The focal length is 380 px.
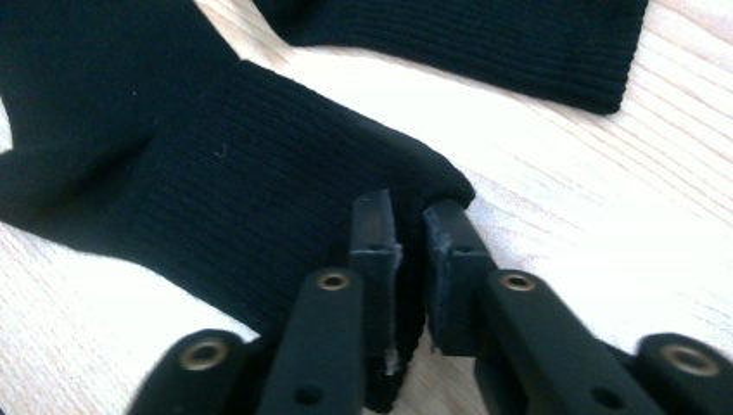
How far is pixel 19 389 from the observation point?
0.357 feet

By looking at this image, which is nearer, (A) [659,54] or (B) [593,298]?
(B) [593,298]

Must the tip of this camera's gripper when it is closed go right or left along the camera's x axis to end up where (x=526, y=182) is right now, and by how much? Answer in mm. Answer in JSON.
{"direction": "right", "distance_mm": 43}

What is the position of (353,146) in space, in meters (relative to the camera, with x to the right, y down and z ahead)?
(-0.003, -0.017, 0.104)

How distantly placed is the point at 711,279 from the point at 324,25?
0.151 meters

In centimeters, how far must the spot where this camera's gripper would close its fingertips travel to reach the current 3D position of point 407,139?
2.9

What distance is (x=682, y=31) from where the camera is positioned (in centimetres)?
13.3

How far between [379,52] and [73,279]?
129 mm

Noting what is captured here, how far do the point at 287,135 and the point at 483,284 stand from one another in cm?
6.7

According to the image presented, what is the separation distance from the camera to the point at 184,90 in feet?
0.409

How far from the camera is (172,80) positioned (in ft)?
0.418

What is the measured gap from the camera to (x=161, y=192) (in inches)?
4.02

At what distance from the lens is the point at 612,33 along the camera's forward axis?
0.131 meters

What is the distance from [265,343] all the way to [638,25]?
0.518 feet

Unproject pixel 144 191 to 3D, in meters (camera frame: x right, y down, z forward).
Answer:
(-0.062, -0.005, 0.104)

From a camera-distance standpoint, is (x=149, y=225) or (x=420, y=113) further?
(x=420, y=113)

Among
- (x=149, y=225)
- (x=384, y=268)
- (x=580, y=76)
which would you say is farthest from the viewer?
(x=580, y=76)

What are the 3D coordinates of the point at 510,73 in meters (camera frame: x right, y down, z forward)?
(0.051, -0.047, 0.130)

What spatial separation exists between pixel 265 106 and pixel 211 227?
0.041m

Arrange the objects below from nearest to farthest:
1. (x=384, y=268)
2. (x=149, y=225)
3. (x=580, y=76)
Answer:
(x=384, y=268), (x=149, y=225), (x=580, y=76)

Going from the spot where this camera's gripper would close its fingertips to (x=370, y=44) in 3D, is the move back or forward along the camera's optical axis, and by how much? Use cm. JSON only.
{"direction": "forward", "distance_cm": 2.7}

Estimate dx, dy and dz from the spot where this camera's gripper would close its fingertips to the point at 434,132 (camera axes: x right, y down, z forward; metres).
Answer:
(0.015, -0.034, 0.015)

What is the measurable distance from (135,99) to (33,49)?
56 mm

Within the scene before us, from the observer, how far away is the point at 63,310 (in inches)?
4.54

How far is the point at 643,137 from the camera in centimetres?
12.2

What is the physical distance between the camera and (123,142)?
0.373ft
